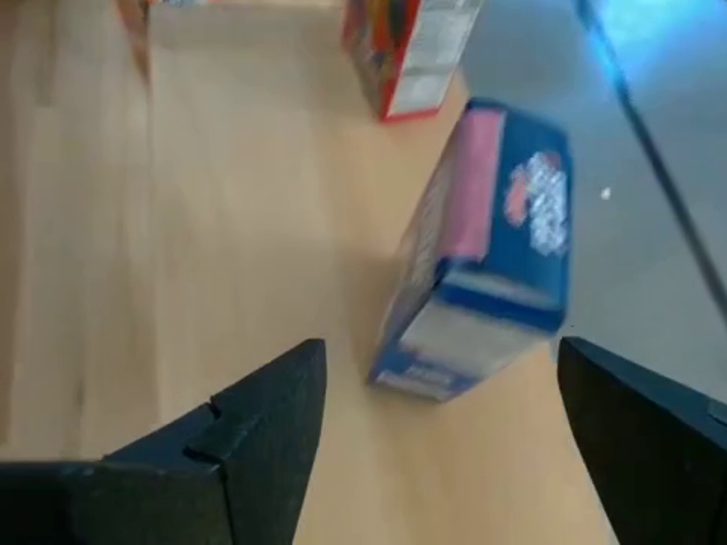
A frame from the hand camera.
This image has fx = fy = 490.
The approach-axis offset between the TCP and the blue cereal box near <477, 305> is 3 cm.
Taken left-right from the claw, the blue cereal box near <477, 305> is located 1 cm to the right.
